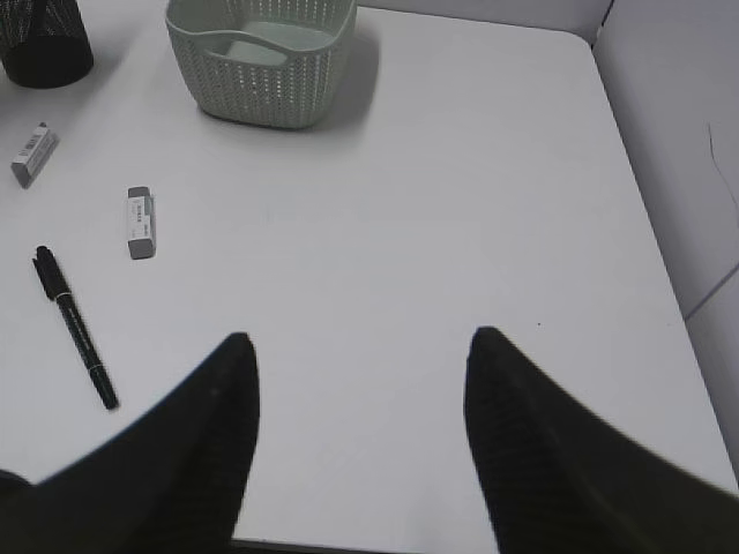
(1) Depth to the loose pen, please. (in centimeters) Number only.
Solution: 35.9
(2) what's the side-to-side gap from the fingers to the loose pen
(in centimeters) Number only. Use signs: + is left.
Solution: 17.9
